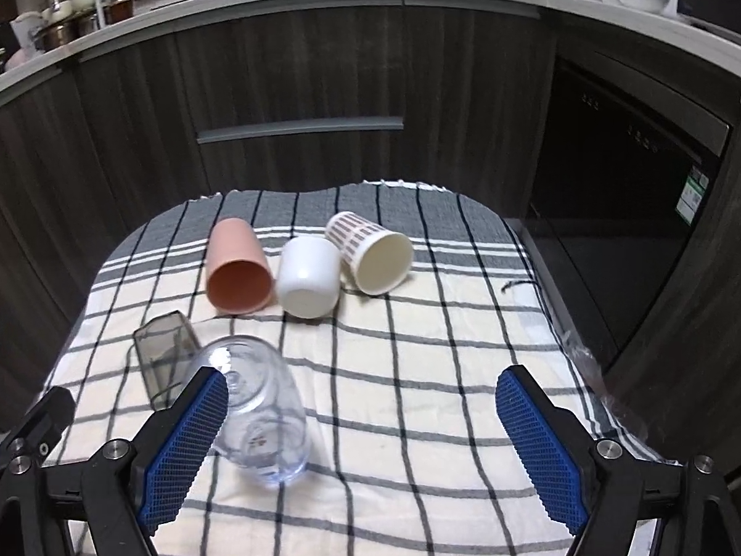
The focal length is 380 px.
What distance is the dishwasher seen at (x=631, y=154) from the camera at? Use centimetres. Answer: 56.5 centimetres
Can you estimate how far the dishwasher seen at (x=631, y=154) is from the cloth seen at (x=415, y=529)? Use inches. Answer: 27.9 inches
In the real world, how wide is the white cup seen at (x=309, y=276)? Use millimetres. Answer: 62 millimetres
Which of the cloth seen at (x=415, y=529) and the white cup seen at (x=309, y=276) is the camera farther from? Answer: the white cup
